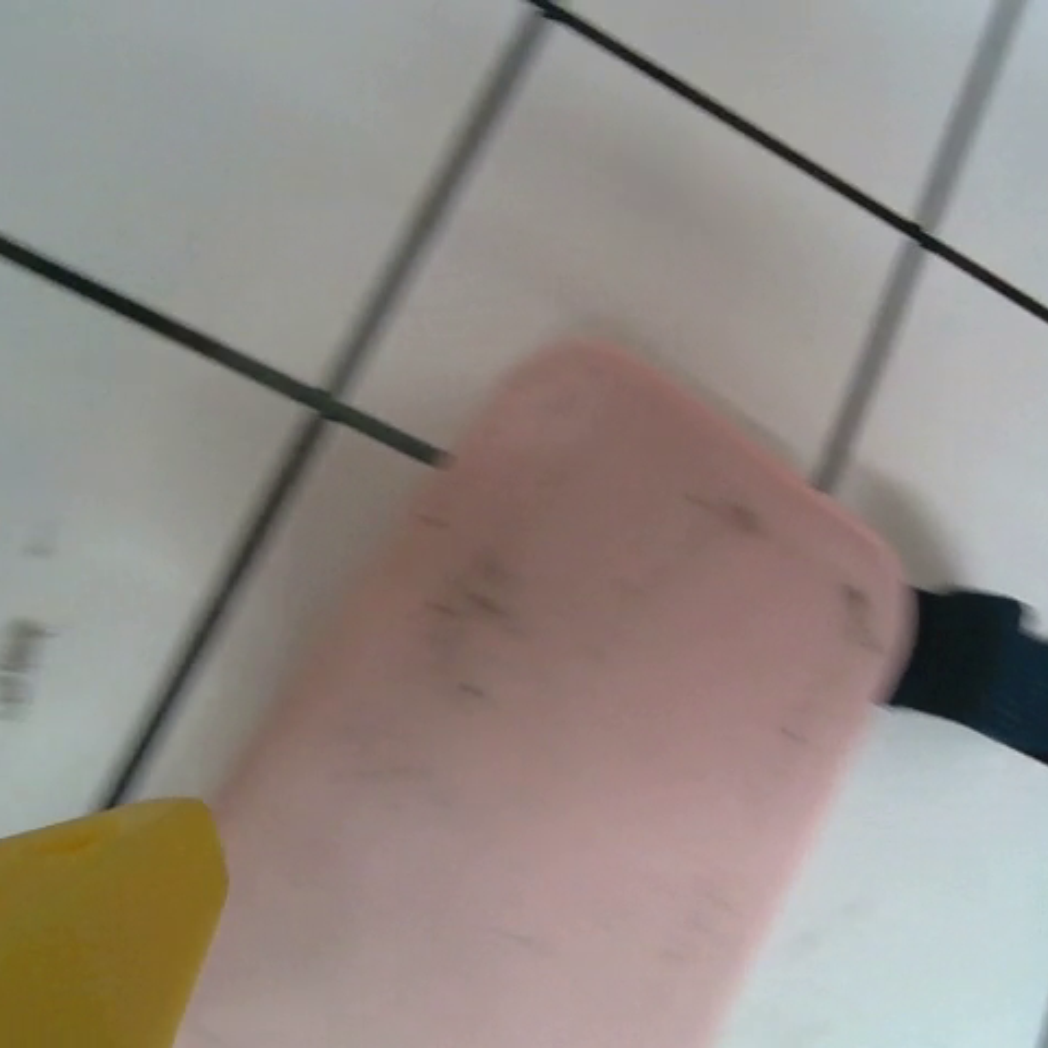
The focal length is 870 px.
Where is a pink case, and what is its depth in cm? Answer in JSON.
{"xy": [575, 719], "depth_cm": 14.2}
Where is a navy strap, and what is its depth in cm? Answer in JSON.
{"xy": [1033, 688], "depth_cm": 19.2}
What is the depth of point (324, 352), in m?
0.164
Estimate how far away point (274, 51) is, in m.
0.168
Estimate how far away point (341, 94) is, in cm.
17.1
